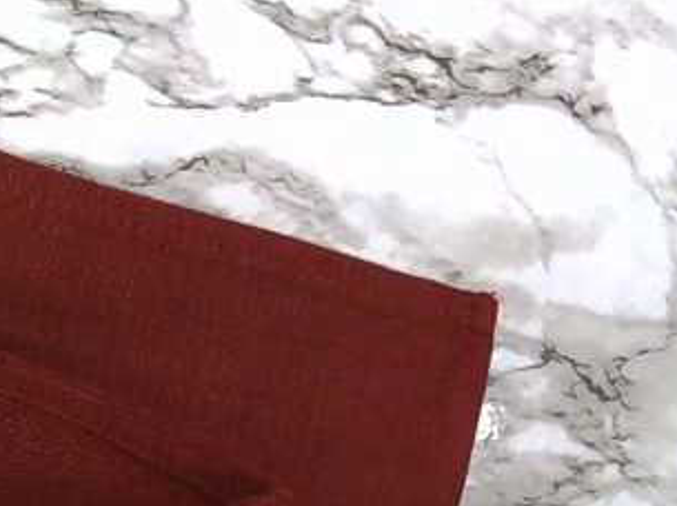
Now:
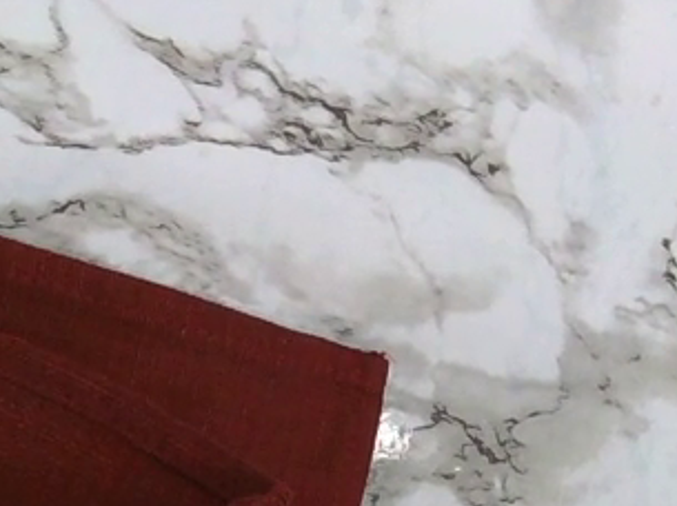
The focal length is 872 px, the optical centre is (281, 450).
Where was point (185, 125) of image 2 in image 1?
[298, 82]
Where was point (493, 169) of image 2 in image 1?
[596, 110]
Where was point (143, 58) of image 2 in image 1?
[258, 21]
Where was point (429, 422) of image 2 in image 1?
[539, 361]
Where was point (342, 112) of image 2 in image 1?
[446, 61]
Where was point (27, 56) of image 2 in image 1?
[153, 25]
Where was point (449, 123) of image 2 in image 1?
[551, 66]
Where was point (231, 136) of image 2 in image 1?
[342, 90]
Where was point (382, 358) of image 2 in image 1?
[492, 298]
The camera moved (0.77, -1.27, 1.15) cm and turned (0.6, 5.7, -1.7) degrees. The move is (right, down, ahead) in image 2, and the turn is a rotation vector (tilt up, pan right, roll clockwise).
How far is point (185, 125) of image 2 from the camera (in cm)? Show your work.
Same point in image 1: (298, 82)
Lens distortion: small
With the camera's turn undone = (298, 82) rotated by (-0.6, -5.7, 1.7) degrees = (222, 91)
Parallax in x = 222 - 185 = 37 px
Pixels from centre = 222 - 281 = -59 px
Depth = (focal length · move right - pixels from centre · move ahead) / parallax = (872 · 0.77 - (-59) · 1.15) / 37 = (671.44 - (-67.85)) / 37 = 739.29 / 37 = 20.0 cm
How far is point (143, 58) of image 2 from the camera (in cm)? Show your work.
Same point in image 1: (258, 21)
Lens distortion: small
With the camera's turn undone = (258, 21) rotated by (-0.6, -5.7, 1.7) degrees = (184, 28)
Parallax in x = 184 - 143 = 41 px
Pixels from centre = 184 - 281 = -97 px
Depth = (focal length · move right - pixels from centre · move ahead) / parallax = (872 · 0.77 - (-97) · 1.15) / 41 = (671.44 - (-111.55)) / 41 = 782.99 / 41 = 19.1 cm
